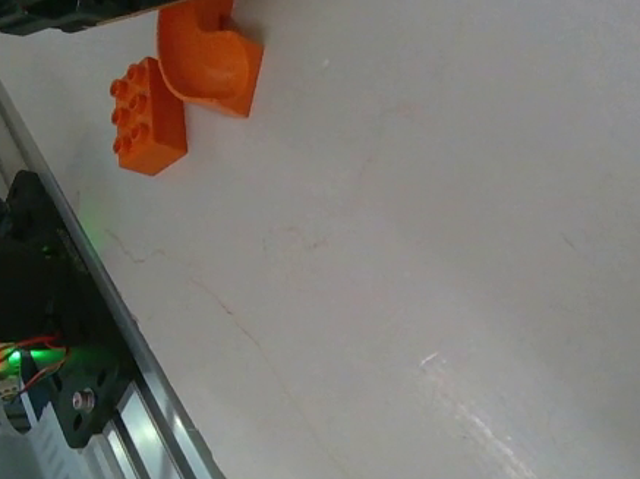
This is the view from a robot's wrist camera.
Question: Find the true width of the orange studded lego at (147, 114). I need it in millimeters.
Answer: Looks like 37mm.

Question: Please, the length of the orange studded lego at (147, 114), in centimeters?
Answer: 5.6cm end to end.

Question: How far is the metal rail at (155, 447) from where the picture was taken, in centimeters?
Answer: It's roughly 28.7cm from the lens.

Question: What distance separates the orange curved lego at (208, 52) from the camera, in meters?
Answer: About 0.258m from the camera.

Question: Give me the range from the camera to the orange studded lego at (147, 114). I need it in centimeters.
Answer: Approximately 27.7cm.

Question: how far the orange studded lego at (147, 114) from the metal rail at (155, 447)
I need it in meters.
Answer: That's roughly 0.163m.

